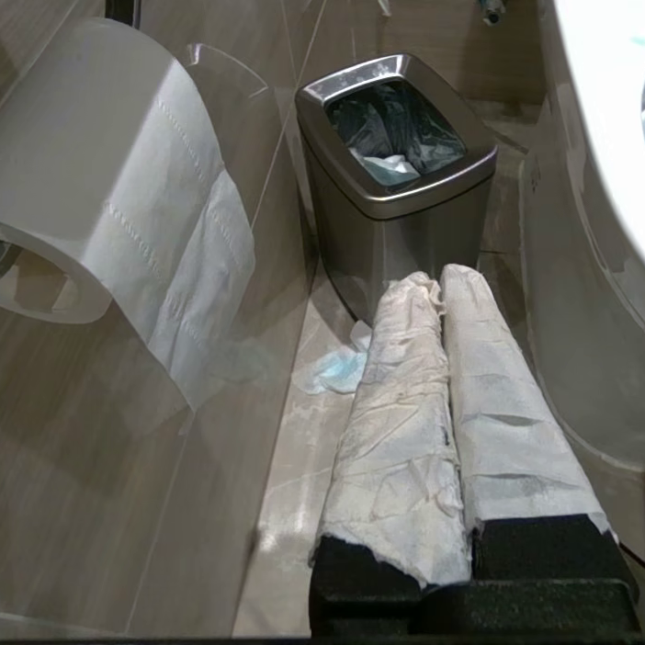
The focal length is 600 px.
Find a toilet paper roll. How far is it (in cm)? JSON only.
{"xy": [89, 179], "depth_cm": 20.6}
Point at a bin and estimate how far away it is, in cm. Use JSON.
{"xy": [400, 223], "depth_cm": 65.2}
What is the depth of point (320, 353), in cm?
87.5
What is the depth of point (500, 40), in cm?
104.3
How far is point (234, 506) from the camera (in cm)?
65.4
